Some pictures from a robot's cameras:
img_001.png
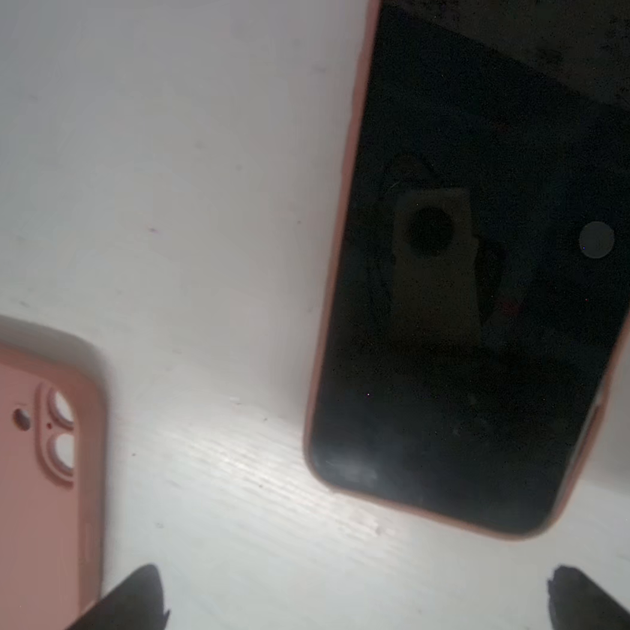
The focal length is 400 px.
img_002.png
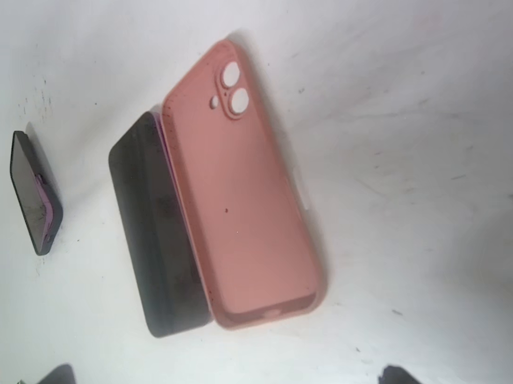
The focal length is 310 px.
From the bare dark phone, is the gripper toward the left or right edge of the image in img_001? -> left
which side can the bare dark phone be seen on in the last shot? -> left
